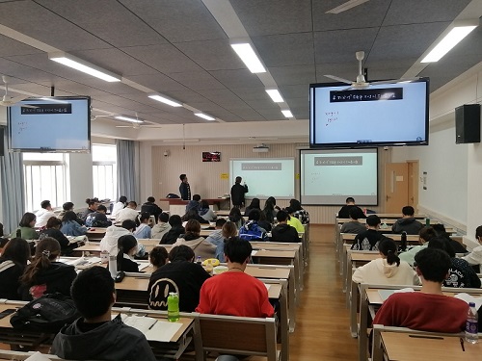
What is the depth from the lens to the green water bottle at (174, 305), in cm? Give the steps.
Opposite edges: (173, 292), (173, 322)
Real span across the line of sight ≈ 20.8 cm
Apparent span = 322 − 292 = 30 px
Focal length ≈ 380 px
Depth = focal length × real span ÷ apparent span = 380 × 20.8 ÷ 30 = 263.5 cm
